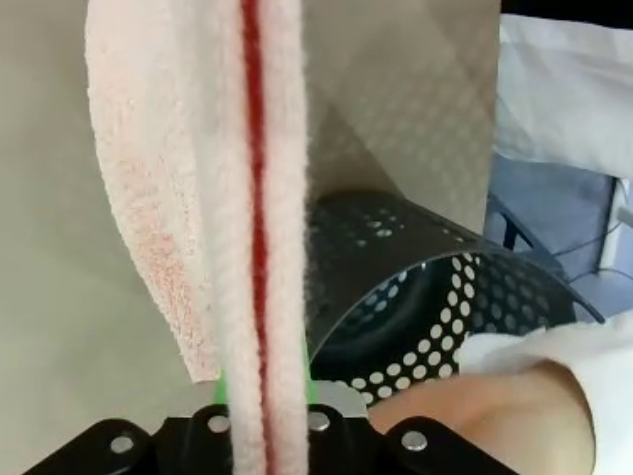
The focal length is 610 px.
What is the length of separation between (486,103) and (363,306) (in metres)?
0.239

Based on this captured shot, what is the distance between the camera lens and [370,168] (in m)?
0.565

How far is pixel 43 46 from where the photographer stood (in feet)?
1.410

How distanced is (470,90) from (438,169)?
0.273ft

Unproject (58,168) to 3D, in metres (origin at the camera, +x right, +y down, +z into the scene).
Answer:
(-0.214, -0.056, 0.474)

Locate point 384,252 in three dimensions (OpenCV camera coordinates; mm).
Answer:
(46, 11, 417)

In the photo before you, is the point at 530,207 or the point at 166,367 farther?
the point at 530,207

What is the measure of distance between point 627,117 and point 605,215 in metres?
1.665

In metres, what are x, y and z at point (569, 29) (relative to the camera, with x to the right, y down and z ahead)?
(0.216, -0.168, 0.463)

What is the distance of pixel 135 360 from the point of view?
576 millimetres

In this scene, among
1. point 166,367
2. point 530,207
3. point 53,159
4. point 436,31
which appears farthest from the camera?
point 530,207

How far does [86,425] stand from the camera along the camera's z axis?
1.943ft

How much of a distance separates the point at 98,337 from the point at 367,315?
0.894 feet

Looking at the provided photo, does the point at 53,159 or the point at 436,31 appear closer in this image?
the point at 53,159

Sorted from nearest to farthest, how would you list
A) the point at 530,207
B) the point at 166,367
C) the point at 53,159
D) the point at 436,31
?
the point at 53,159, the point at 436,31, the point at 166,367, the point at 530,207

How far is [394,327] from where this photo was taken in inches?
25.35

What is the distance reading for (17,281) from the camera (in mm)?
504

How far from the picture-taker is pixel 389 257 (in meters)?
0.407

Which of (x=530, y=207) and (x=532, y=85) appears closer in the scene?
(x=532, y=85)

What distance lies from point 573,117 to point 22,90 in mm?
466

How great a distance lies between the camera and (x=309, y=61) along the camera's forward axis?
0.505 meters

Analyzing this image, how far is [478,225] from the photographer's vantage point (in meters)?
0.634

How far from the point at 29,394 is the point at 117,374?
0.095 metres
